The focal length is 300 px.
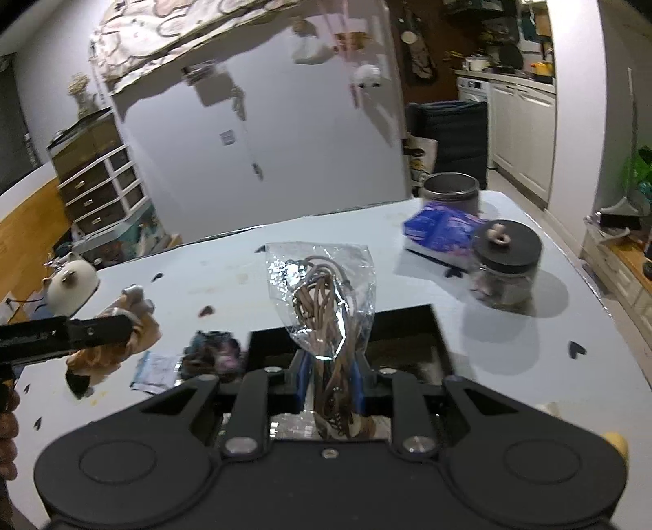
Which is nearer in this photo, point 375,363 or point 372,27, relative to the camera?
point 375,363

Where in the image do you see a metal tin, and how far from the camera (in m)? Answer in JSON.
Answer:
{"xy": [450, 189], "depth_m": 0.521}

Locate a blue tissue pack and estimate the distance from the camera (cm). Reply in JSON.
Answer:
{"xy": [440, 228], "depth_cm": 42.3}

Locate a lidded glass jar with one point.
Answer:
(505,265)

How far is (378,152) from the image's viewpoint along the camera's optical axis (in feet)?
3.70

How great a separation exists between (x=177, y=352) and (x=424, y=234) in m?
0.42

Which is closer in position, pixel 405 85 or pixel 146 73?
pixel 146 73

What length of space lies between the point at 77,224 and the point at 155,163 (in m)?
0.47

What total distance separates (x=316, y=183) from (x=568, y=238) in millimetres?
1535

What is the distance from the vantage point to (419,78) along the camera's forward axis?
2532 millimetres

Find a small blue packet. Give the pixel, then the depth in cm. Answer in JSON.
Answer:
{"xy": [157, 371], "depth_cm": 38.3}

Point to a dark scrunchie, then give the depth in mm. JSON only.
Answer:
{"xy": [212, 354], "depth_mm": 341}

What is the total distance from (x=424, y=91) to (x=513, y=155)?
1309mm

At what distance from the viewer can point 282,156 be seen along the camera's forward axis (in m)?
1.13

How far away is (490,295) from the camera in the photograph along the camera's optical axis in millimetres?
358

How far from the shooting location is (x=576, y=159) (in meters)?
1.17

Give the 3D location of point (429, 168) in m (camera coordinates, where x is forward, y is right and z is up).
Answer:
(1.194, 0.417, 0.495)

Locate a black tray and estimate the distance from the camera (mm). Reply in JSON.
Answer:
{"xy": [407, 326], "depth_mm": 315}

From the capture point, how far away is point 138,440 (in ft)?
0.16

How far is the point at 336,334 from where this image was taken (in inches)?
5.26

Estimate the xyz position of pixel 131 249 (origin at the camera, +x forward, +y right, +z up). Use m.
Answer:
(1.058, -0.842, 0.143)

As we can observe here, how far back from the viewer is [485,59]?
6.349 feet

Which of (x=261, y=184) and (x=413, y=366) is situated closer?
(x=413, y=366)
